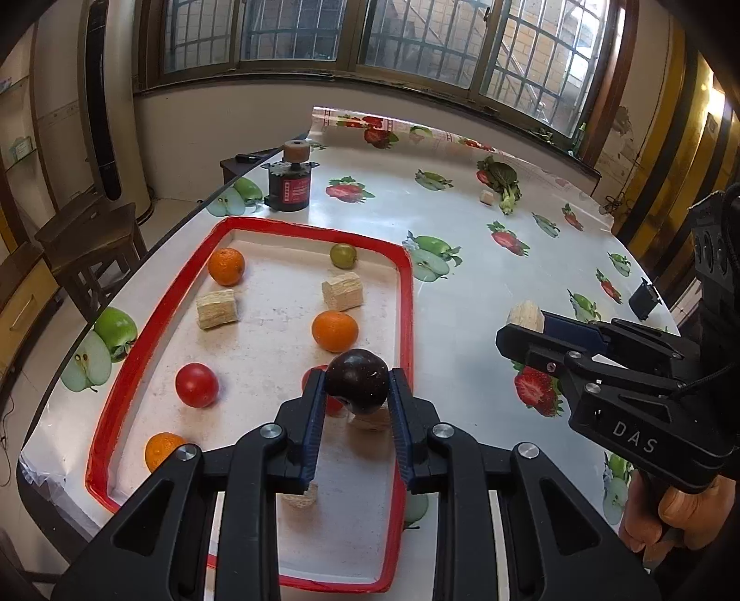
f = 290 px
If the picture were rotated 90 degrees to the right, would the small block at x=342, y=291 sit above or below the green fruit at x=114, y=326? below
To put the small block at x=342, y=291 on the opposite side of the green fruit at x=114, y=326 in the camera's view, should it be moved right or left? left
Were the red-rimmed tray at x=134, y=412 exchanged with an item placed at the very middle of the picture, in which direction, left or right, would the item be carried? left
